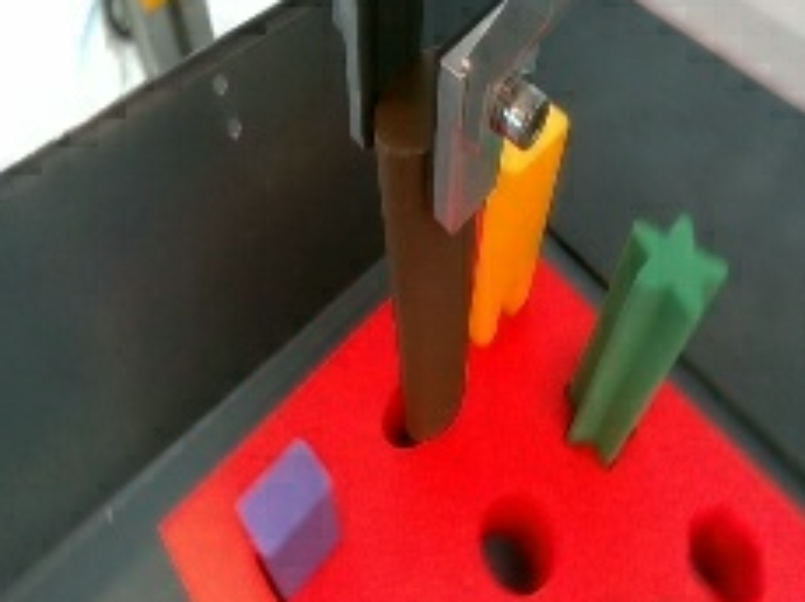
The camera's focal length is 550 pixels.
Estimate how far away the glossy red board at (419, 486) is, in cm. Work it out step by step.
Real size ≈ 28.1 cm
Edges: (201, 486), (775, 486)
Apparent size = 775 − 201 = 574 px
Distance = focal length × real size / apparent size = 550 × 28.1 / 574 = 26.9 cm
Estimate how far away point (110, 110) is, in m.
0.248
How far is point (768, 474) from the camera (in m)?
0.319
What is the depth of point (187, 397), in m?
0.322
